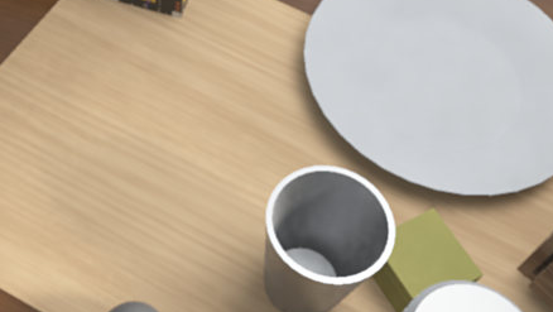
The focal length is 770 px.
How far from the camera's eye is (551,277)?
0.51 metres

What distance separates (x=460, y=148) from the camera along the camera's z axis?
591 mm

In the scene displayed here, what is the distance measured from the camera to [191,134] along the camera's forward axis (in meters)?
0.57

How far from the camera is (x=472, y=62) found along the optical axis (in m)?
0.64
